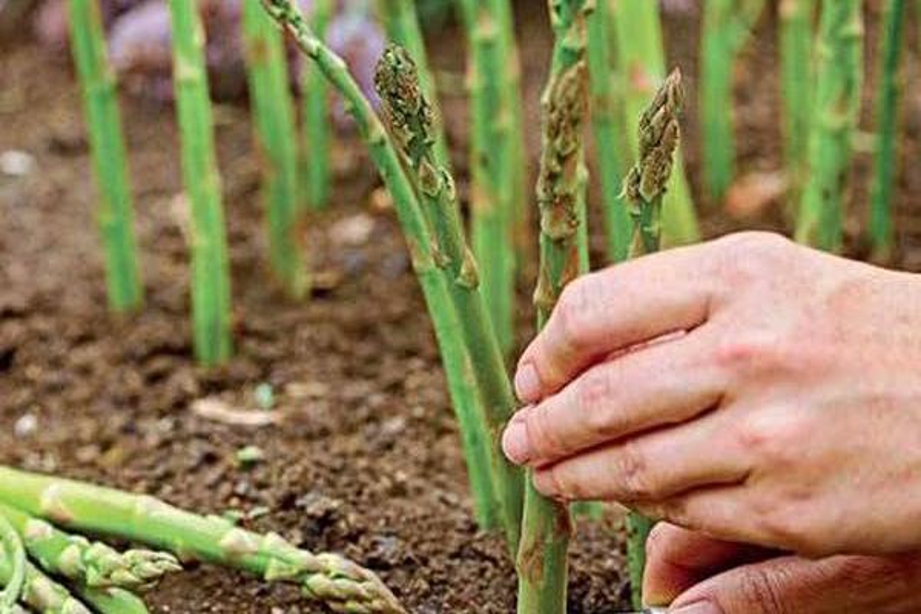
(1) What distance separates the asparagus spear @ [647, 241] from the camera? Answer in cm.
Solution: 107.1 cm.
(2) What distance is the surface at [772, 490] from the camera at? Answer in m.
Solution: 0.964 m.
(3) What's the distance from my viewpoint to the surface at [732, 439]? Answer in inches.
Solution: 37.9 in.
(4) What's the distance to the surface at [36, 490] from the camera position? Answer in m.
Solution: 1.210 m.
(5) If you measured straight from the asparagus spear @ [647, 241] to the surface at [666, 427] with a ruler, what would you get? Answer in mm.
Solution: 109 mm.
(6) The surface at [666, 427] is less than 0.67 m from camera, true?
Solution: No.
